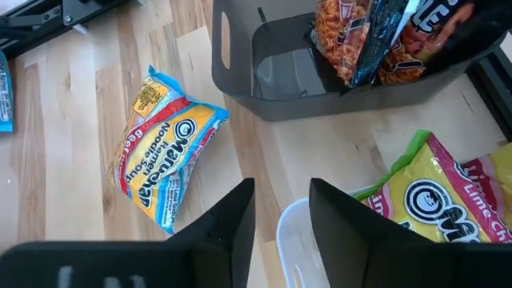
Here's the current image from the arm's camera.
lateral and vertical gripper move to the lime-green packet @ x=436, y=200 (centimetres):
right: 8.2, down: 1.8
the black tub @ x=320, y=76 alignment move from the tool axis (centimetres):
right: 5.1, up: 2.9
the yellow-blue packet @ x=164, y=156 lateral offset from the fingertips (centimetres):
left: 10.0
jaw tips to the yellow-blue packet @ x=164, y=156 forward along the approach axis (centimetres):
12.7
